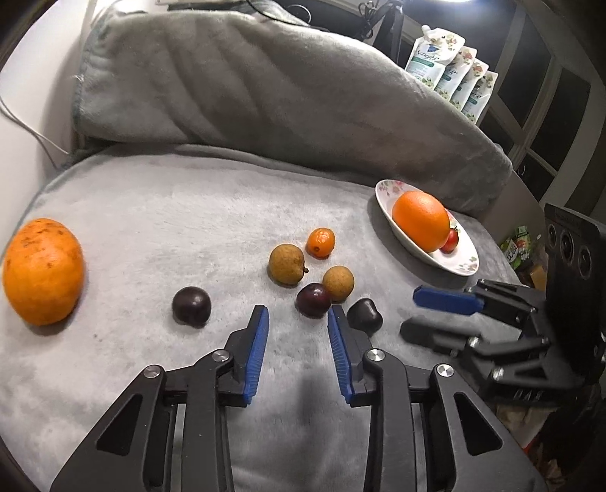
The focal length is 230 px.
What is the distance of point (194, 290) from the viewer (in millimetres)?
129

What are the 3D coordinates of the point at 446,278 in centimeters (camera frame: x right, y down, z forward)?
(18.3, 3.4, 24.5)

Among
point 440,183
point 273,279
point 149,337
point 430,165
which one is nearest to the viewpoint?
point 149,337

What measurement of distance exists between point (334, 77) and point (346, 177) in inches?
6.12

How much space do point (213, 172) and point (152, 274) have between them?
0.146 meters

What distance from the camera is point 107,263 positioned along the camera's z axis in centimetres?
12.9

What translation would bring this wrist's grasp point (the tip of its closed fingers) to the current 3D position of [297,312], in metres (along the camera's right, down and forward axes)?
(-0.001, 0.008, 0.030)

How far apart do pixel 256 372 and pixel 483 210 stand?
628 millimetres

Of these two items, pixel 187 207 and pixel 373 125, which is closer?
pixel 187 207

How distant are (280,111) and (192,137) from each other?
0.115m

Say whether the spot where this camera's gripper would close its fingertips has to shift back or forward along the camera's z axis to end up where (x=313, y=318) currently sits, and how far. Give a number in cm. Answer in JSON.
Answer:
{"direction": "forward", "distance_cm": 2.9}

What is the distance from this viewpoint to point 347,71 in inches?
8.07

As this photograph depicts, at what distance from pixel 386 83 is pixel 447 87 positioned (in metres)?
0.359

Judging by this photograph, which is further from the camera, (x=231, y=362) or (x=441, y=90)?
(x=441, y=90)

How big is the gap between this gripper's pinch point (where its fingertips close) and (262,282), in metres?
0.048

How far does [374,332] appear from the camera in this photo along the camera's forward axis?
6.13 inches

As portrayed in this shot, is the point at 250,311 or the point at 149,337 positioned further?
the point at 250,311

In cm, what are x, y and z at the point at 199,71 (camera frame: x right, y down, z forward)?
(-11.0, -19.9, 18.2)

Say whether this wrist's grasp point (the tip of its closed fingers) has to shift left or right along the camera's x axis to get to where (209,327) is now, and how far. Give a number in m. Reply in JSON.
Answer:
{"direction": "left", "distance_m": 0.055}

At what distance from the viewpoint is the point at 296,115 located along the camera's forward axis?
24.3 centimetres

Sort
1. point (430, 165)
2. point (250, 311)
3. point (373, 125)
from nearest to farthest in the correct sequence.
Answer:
point (250, 311) → point (373, 125) → point (430, 165)

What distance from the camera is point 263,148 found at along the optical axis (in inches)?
11.02

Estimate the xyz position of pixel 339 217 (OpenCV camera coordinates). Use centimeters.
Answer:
(4.6, -3.8, 25.5)

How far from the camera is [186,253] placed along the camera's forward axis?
0.162m

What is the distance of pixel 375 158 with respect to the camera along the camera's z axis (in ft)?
0.997

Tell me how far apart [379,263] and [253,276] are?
0.127m

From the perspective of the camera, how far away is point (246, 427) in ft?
0.312
